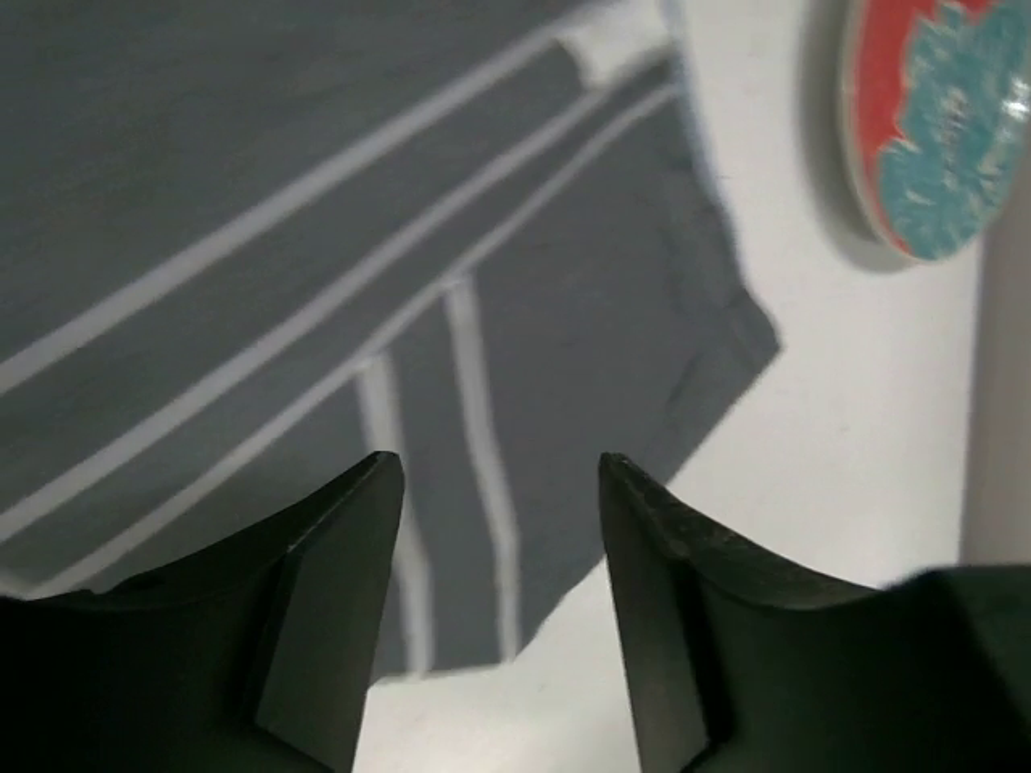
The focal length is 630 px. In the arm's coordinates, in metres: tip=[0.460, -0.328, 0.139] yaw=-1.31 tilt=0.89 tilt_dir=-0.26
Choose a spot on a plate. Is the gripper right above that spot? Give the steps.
Plate: pixel (943, 128)
Going straight down, the gripper lands at: (358, 404)
Gap right in the image ≈ 0.387 m
Gap up in the image ≈ 0.149 m
Image right, in the arm's axes = (cos(yaw), sin(yaw)) = (cos(-1.31), sin(-1.31)) = (0.258, -0.966)
Image up, in the arm's axes = (-sin(yaw), cos(yaw)) = (0.966, 0.258)
Move = gap right × image right + gap up × image up = 0.387 × (0.258, -0.966) + 0.149 × (0.966, 0.258) = (0.244, -0.335) m
New position = tip + move = (0.460, -0.328) + (0.244, -0.335) = (0.704, -0.663) m
Length of the move = √(0.244² + (-0.335)²) = 0.414 m
Lined up (within 0.02 m)? 0.414 ≥ 0.02, so no
